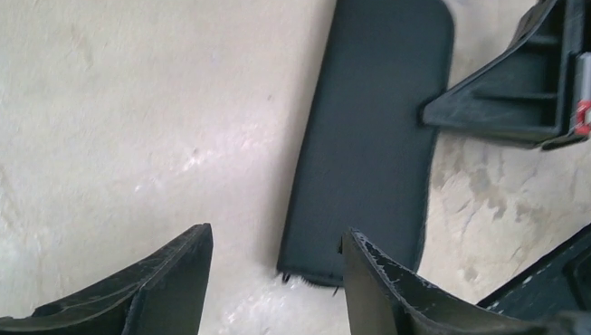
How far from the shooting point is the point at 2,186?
196mm

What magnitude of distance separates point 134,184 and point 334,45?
5.97 inches

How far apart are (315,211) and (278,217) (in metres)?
0.028

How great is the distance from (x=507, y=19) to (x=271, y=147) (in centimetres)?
27.2

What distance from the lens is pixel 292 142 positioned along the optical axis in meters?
0.262

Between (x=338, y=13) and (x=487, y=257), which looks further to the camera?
(x=487, y=257)

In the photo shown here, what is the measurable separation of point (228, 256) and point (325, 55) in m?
0.143

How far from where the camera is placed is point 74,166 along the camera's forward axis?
0.209 m

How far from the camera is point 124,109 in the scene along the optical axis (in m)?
0.223

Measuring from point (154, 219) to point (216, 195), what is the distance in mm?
39

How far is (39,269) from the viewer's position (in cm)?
19.8

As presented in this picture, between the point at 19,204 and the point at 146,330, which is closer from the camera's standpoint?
the point at 146,330

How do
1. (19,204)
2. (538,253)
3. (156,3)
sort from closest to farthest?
(19,204), (156,3), (538,253)

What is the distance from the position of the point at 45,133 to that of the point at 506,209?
34.5cm

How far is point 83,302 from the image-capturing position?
0.076m

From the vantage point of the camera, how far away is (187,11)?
24.4cm

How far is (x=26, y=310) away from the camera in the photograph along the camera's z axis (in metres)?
0.193

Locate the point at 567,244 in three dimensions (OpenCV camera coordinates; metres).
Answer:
(0.257, 0.072, 0.362)

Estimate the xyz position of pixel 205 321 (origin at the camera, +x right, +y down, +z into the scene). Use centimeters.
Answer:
(-5.3, 9.1, 22.7)

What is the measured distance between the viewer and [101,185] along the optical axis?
0.214 m

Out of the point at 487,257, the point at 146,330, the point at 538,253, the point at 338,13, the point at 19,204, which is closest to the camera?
the point at 146,330

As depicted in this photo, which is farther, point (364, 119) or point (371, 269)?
point (364, 119)

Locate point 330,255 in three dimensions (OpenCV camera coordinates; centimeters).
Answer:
(2.1, 5.3, 23.5)
